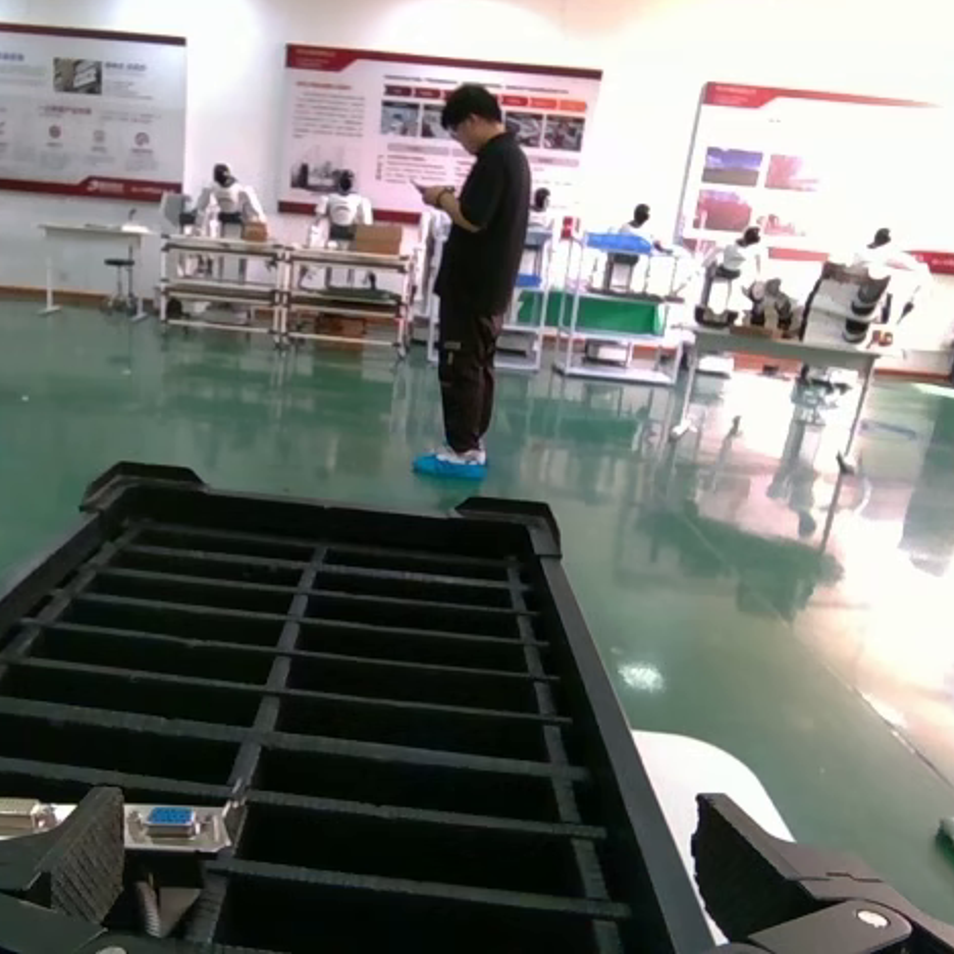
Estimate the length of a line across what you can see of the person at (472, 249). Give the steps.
True span ≈ 161.0 cm
Opposite edges: (471, 476), (474, 84)
Apparent span = √((474 - 471)² + (476 - 84)²) = 392 px
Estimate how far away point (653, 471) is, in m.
4.085
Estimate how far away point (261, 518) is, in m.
0.606
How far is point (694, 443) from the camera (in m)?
4.707
